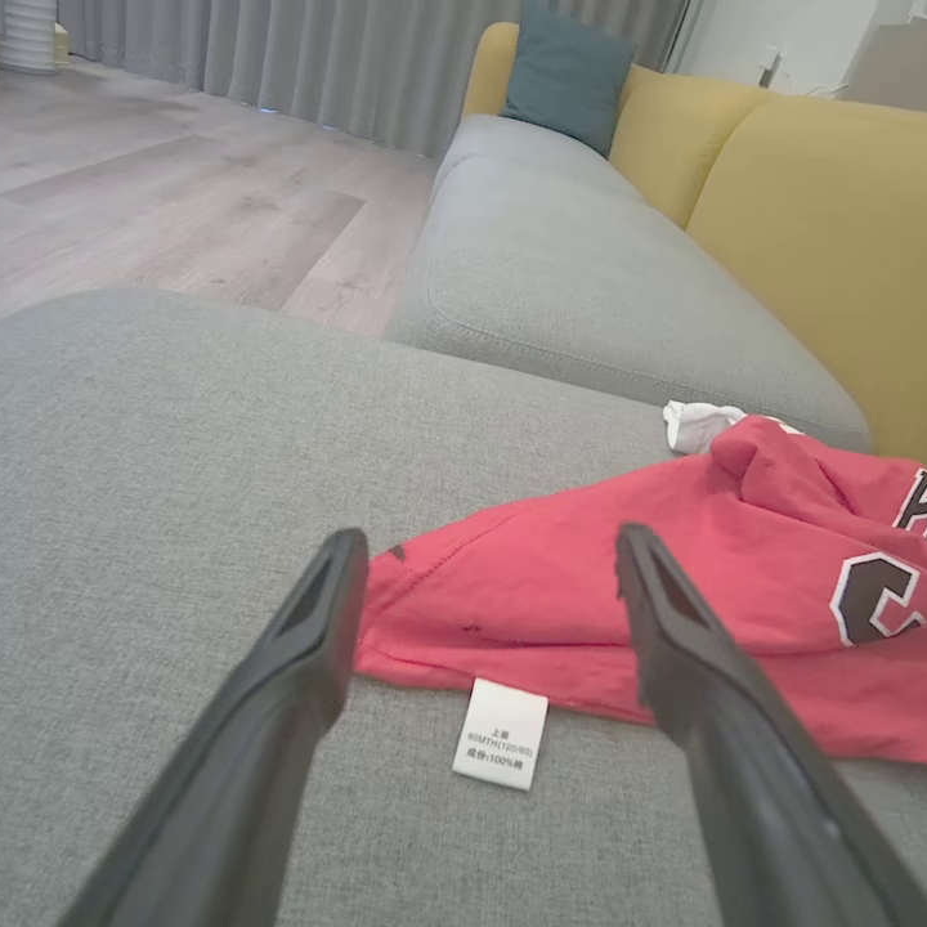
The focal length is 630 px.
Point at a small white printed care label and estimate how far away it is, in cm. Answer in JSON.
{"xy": [496, 755], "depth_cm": 20.0}
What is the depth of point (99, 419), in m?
0.290
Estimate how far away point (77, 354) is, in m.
0.336
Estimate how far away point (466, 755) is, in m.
0.199
